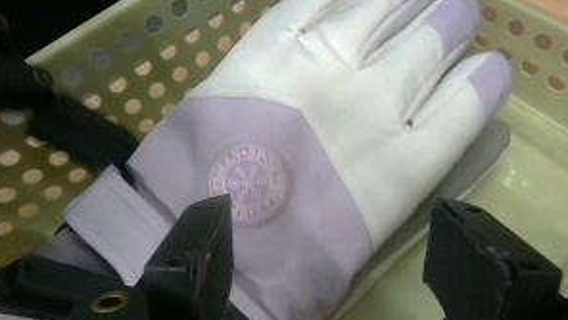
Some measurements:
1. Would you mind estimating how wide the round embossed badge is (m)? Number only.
0.028
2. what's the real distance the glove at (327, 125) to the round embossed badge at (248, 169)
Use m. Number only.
0.033
